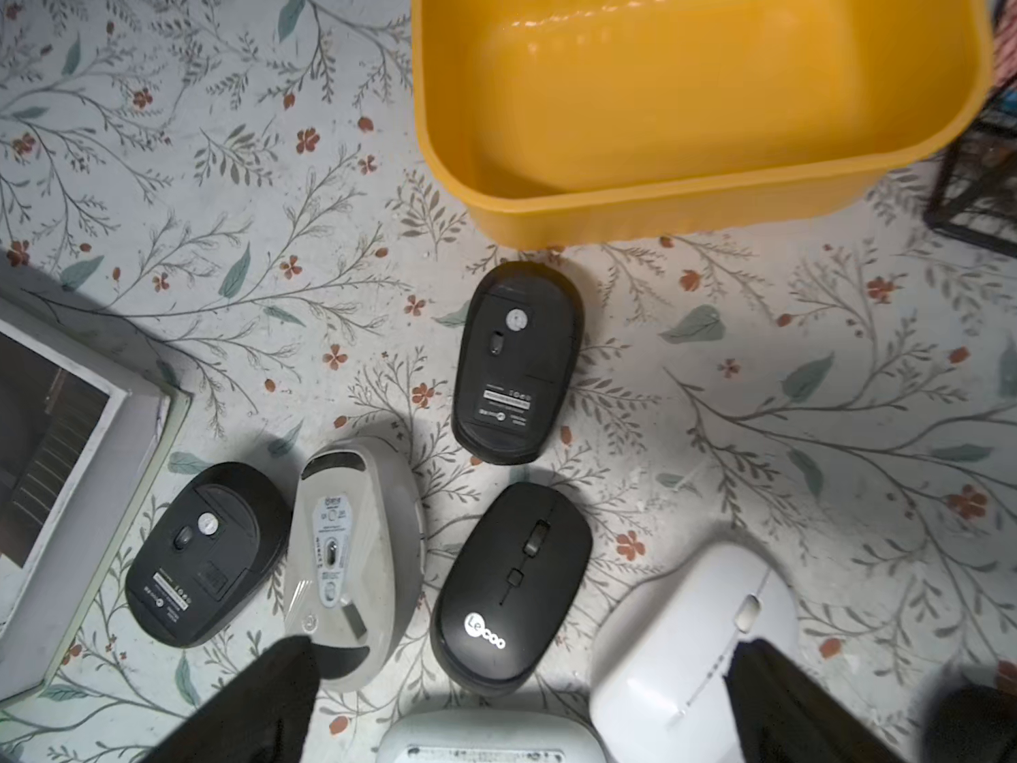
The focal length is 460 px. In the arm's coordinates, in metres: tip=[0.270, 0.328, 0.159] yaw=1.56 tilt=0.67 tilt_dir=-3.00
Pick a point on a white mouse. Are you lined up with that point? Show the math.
White mouse: pixel (693, 667)
Spot straight below the gripper: (560, 569)
Gap right in the image ~ 0.058 m
Gap up in the image ~ -0.036 m
Image right, in the arm's axes = (cos(yaw), sin(yaw)) = (cos(1.56), sin(1.56)) = (0.011, 1.000)
Image up, in the arm's axes = (-sin(yaw), cos(yaw)) = (-1.000, 0.011)
Move = gap right * image right + gap up * image up = 0.058 * (0.011, 1.000) + (-0.036) * (-1.000, 0.011) = (0.037, 0.058) m
New position = tip + move = (0.270, 0.328) + (0.037, 0.058) = (0.307, 0.386) m
Length of the move = sqrt(0.037**2 + 0.058**2) = 0.069 m
Lined up (within 0.02 m)? 0.069 >= 0.02, so no
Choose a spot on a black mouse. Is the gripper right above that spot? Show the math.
Black mouse: pixel (513, 587)
Spot straight below the gripper: (560, 569)
Gap right in the image ~ -0.023 m
Gap up in the image ~ -0.007 m
Image right, in the arm's axes = (cos(yaw), sin(yaw)) = (cos(1.56), sin(1.56)) = (0.011, 1.000)
Image up, in the arm's axes = (-sin(yaw), cos(yaw)) = (-1.000, 0.011)
Move = gap right * image right + gap up * image up = -0.023 * (0.011, 1.000) + (-0.007) * (-1.000, 0.011) = (0.007, -0.023) m
New position = tip + move = (0.270, 0.328) + (0.007, -0.023) = (0.277, 0.305) m
Length of the move = sqrt(0.007**2 + (-0.023)**2) = 0.024 m
Lined up (within 0.02 m)? 0.024 >= 0.02, so no
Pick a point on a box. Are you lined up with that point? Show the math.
Box: pixel (693, 106)
Spot straight below the gripper: (560, 569)
Gap right in the image ~ 0.078 m
Gap up in the image ~ 0.240 m
Image right, in the arm's axes = (cos(yaw), sin(yaw)) = (cos(1.56), sin(1.56)) = (0.011, 1.000)
Image up, in the arm's axes = (-sin(yaw), cos(yaw)) = (-1.000, 0.011)
Move = gap right * image right + gap up * image up = 0.078 * (0.011, 1.000) + 0.240 * (-1.000, 0.011) = (-0.239, 0.081) m
New position = tip + move = (0.270, 0.328) + (-0.239, 0.081) = (0.031, 0.409) m
Length of the move = sqrt((-0.239)**2 + 0.081**2) = 0.252 m
Lined up (within 0.02 m)? 0.252 >= 0.02, so no
